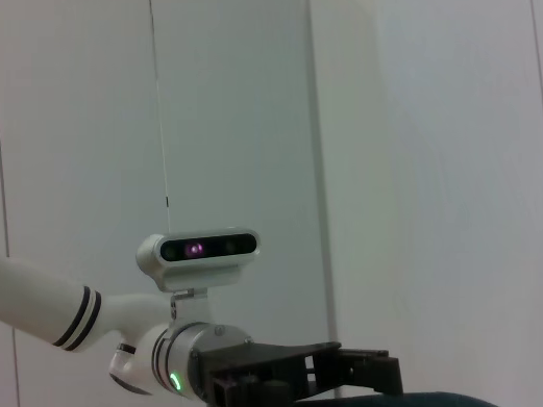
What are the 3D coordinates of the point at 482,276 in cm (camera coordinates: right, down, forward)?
(29.0, 10.1, 87.8)

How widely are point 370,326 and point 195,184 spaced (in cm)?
51.4

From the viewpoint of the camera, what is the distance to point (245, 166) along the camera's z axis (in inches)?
58.10

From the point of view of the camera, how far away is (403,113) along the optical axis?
3.469ft

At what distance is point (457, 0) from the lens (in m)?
0.884

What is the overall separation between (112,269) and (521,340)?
3.059ft

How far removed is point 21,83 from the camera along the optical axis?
141.4cm

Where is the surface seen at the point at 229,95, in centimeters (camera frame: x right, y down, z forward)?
(-9.7, -25.3, 146.8)

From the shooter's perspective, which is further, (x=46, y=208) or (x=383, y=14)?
(x=46, y=208)

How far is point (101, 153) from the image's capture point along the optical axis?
56.55 inches

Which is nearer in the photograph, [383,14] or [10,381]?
[383,14]

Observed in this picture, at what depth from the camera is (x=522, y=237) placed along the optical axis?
2.601ft

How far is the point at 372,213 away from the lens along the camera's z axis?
120.8 centimetres

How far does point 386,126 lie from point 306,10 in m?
0.486

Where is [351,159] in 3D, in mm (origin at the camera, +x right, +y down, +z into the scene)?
(163, -89, 1286)

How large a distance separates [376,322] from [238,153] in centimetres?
51.0

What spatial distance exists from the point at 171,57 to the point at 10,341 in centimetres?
73.1

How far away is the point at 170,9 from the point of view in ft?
4.749

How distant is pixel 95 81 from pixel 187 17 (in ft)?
0.841

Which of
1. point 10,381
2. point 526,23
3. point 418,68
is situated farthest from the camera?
point 10,381

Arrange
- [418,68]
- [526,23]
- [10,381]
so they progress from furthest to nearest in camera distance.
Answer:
[10,381], [418,68], [526,23]

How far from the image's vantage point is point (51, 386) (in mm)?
1419

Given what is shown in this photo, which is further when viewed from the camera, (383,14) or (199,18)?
(199,18)
